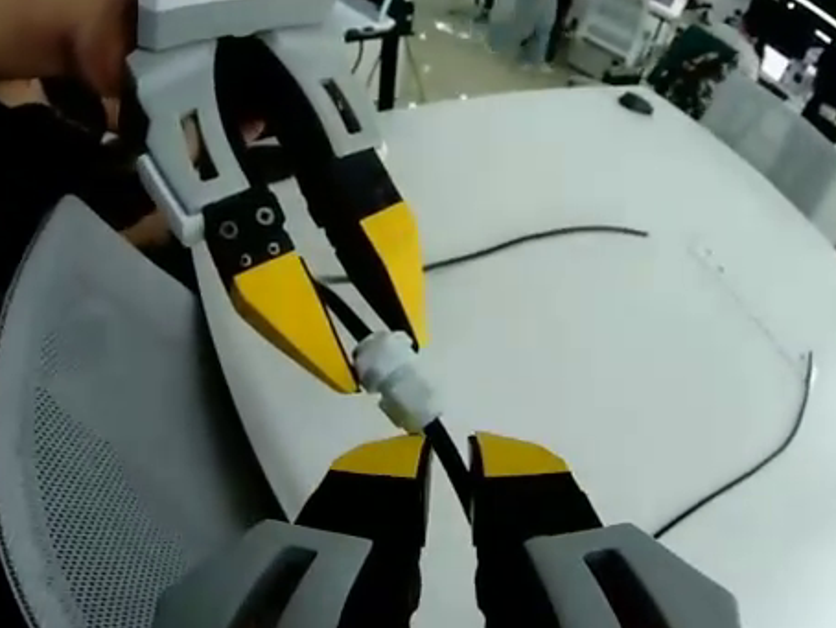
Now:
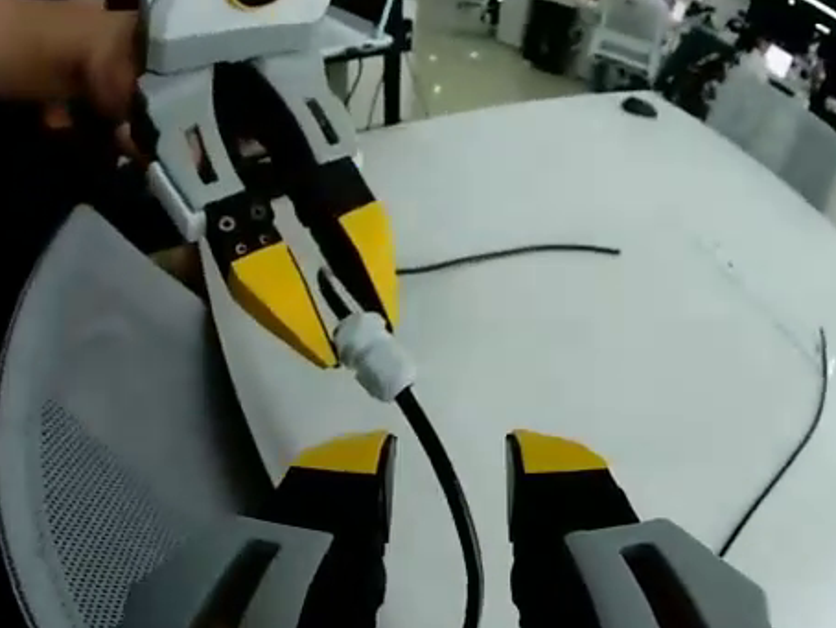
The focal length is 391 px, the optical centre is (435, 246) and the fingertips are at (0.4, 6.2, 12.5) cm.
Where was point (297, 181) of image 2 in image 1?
[311, 176]
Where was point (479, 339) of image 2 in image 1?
[474, 338]
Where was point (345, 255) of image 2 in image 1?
[367, 263]
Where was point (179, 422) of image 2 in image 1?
[173, 420]
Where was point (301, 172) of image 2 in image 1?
[316, 165]
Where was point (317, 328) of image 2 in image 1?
[335, 351]
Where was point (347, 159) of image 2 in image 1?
[370, 151]
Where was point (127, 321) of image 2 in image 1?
[119, 322]
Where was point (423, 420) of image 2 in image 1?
[445, 439]
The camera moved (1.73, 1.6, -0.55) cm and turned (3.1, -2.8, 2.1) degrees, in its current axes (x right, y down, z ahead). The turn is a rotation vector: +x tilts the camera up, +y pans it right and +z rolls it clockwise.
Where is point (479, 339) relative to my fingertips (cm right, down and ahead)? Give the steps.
Match in image 1: (474, 338)
Lens distortion: small
Corrected for the turn = (474, 338) rotated by (-3.1, 2.8, -2.1) degrees = (498, 359)
Shift in y = 359 − 339 = 20 px
Pixels from centre = 359 − 246 = 113 px
Depth = (focal length × move down − pixels from centre × move ahead) / shift = (391 × 1.6 − 113 × (-0.55)) / 20 = (625.6 − (-62.15)) / 20 = 687.75 / 20 = 34.4 cm
Right of the camera ≈ 4.0 cm
Down from the camera ≈ 8.4 cm
Offset = (right, down, depth) − fingertips = (4.0, 8.4, 34.4) − (0.4, 6.2, 12.5) = (3.6, 2.2, 21.9) cm
Between the fingers? no
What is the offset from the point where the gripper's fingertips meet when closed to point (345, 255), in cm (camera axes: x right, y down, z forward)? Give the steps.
Match in image 1: (367, 263)
Lens distortion: small
Corrected for the turn = (367, 263) rotated by (-3.1, 2.8, -2.1) degrees = (387, 286)
Shift in x = 387 − 345 = 42 px
Pixels from centre = 387 − 435 = -48 px
Depth = (focal length × move right − pixels from centre × move ahead) / shift = (391 × 1.73 − (-48) × (-0.55)) / 42 = (676.43 − 26.4) / 42 = 650.03 / 42 = 15.5 cm
Right of the camera = (x − centre x) × depth / focal length = (345 − 435) × 15.5 / 391 = -3.6 cm
Down from the camera = (y − centre y) × depth / focal length = (255 − 246) × 15.5 / 391 = 0.4 cm
Offset = (right, down, depth) − fingertips = (-3.6, 0.4, 15.5) − (0.4, 6.2, 12.5) = (-4.0, -5.8, 3.0) cm
Between the fingers? no
